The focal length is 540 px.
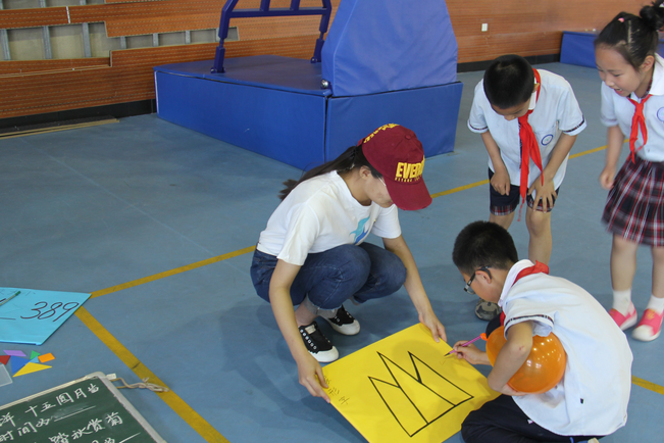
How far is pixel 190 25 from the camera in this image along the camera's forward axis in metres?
5.06

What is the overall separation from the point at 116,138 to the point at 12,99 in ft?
3.03

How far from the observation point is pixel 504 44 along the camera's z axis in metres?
7.73

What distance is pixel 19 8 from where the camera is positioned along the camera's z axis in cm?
423

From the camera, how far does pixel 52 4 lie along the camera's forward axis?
172 inches

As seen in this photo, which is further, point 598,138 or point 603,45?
point 598,138

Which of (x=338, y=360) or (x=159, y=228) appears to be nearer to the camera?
(x=338, y=360)

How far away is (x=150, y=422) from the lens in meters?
1.45

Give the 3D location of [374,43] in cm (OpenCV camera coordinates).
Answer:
(26, -105, 322)

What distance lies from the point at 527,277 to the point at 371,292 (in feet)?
1.97

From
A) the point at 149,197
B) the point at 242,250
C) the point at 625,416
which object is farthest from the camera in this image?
the point at 149,197

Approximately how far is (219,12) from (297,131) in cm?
241

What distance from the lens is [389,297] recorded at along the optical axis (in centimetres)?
208

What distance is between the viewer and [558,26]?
8.30 metres

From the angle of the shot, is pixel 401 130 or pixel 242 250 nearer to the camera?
pixel 401 130

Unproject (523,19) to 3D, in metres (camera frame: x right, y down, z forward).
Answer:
(2.80, -2.93, 7.82)

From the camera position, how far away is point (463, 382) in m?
1.54

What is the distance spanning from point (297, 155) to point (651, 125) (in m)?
2.22

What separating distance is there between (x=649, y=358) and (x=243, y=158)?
278 cm

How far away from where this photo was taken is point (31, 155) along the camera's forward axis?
3.73 metres

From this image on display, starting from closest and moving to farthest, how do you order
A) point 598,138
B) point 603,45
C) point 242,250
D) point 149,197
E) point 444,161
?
point 603,45, point 242,250, point 149,197, point 444,161, point 598,138

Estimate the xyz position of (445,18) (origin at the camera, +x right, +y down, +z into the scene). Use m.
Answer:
(0.74, -1.33, 3.54)

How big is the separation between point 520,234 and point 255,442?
1.75 meters
